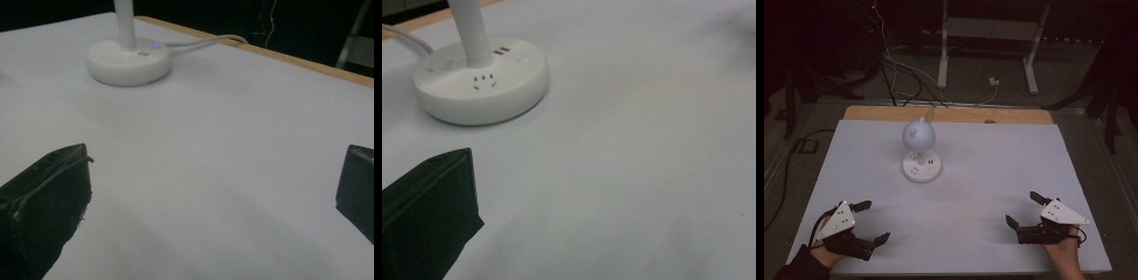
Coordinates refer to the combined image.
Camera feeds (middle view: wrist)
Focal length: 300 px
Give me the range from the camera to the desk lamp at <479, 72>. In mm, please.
about 266mm
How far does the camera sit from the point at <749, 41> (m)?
about 0.366m
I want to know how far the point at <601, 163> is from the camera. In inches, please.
about 8.6in
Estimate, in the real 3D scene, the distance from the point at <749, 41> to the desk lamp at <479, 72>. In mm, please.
about 330mm
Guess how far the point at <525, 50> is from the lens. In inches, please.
about 11.7in
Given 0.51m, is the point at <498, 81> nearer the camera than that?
yes
